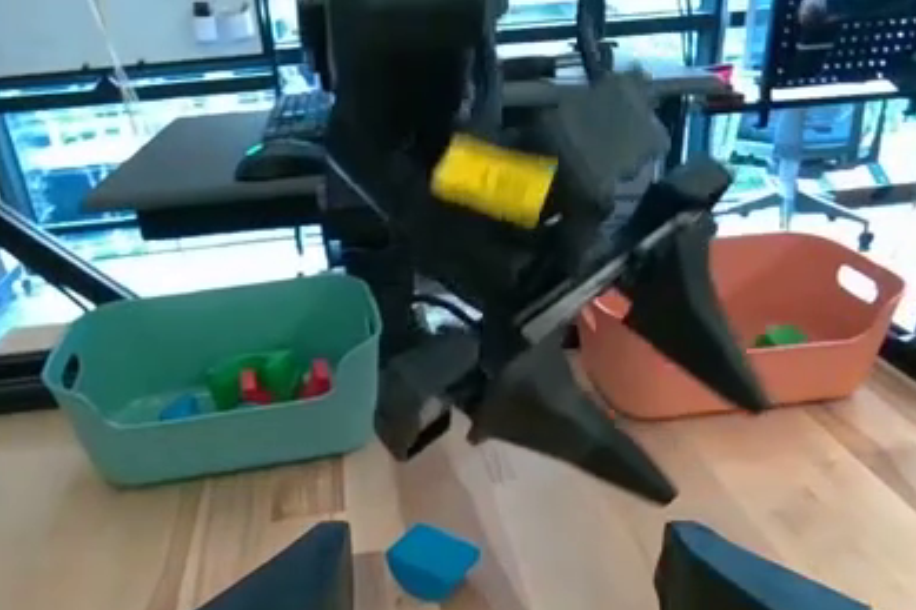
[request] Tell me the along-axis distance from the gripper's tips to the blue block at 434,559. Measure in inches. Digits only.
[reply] 9.2
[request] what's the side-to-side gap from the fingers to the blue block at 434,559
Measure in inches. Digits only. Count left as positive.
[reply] +0.6
